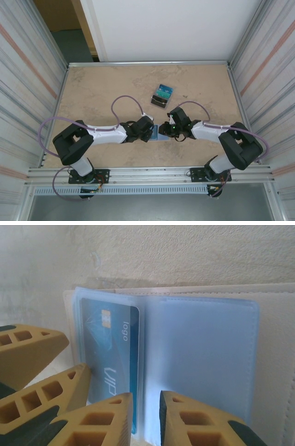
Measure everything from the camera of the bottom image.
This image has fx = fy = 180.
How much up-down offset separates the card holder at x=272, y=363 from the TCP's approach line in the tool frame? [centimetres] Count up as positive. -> 2.9
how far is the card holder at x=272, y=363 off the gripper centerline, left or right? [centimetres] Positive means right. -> 5.0
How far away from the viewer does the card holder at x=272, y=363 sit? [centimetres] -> 7.3
